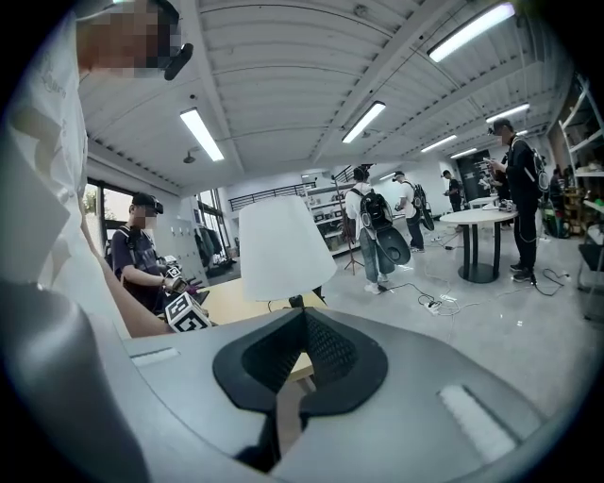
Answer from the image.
**Pixel (191, 305) from the lamp at pixel (275, 250), distance?
a: 20.1 cm
b: 39.8 cm**
a

**What's the z-distance of the lamp at pixel (275, 250) from the camera?
a: 6.7 cm
b: 42.3 cm
c: 22.9 cm
d: 12.4 cm**
c

**Please compute the straight-line distance between pixel (335, 298) and pixel (195, 321).
a: 755.6 cm
b: 374.5 cm
c: 92.0 cm
d: 185.6 cm**
d

**Is pixel (194, 311) out past 10 cm from the camera?
a: No
b: Yes**
b

**Guess how far pixel (191, 305) is from the lens.
a: 7.2 cm
b: 21.6 cm
c: 12.5 cm**
b

